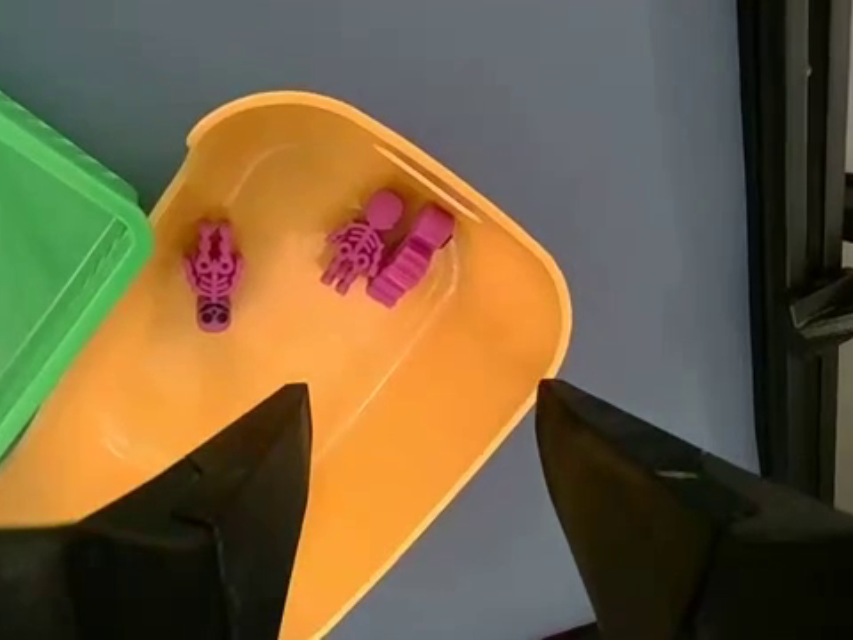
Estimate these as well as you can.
**Question:** How much space is there between your fingertips and the orange tray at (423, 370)? Round it. Spell it out.
**Answer:** Eight centimetres.

